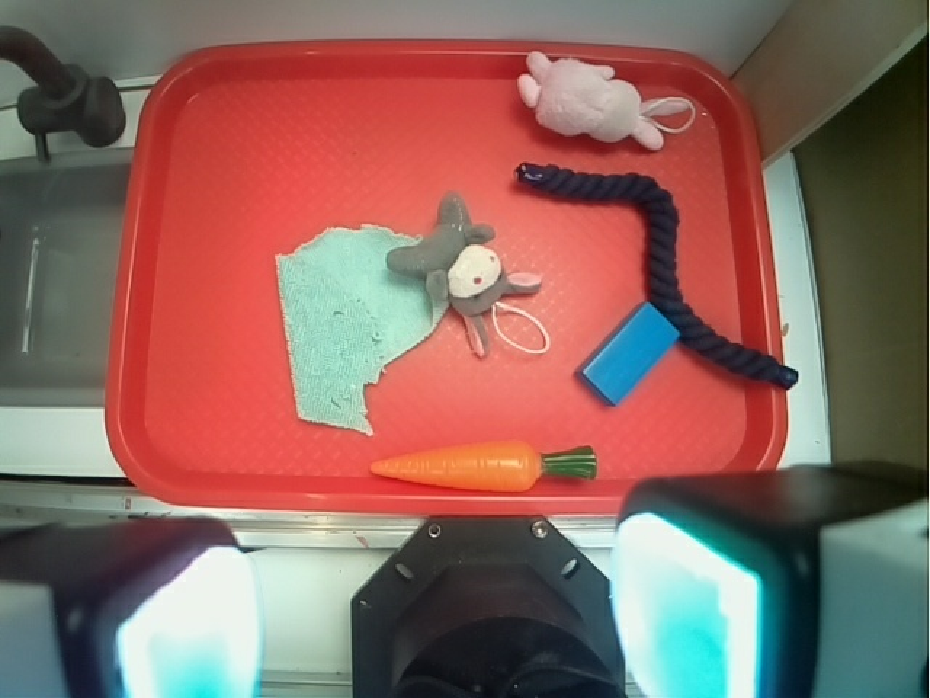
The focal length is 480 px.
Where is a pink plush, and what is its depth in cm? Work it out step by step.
Location: (589, 101)
Edges: (597, 138), (612, 67)
Size in pixels = sqrt((612 - 597)**2 + (138 - 67)**2) = 73 px
True size ~ 4.2 cm
Distance from the camera = focal length * true size / size in pixels = 480 * 4.2 / 73 = 27.6 cm
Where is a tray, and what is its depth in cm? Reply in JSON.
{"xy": [220, 147], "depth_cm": 30.9}
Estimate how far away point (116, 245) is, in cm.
30.2
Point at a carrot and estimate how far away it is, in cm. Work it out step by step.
Location: (480, 466)
Edges: (371, 467), (597, 467)
Size in pixels = 597 - 371 = 226 px
True size ~ 12.9 cm
Distance from the camera = focal length * true size / size in pixels = 480 * 12.9 / 226 = 27.4 cm
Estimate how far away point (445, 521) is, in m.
0.271
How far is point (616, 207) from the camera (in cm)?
31.0
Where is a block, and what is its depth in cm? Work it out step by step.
Location: (628, 354)
Edges: (595, 392), (664, 317)
Size in pixels = sqrt((664 - 595)**2 + (392 - 317)**2) = 102 px
True size ~ 6.3 cm
Distance from the camera = focal length * true size / size in pixels = 480 * 6.3 / 102 = 29.6 cm
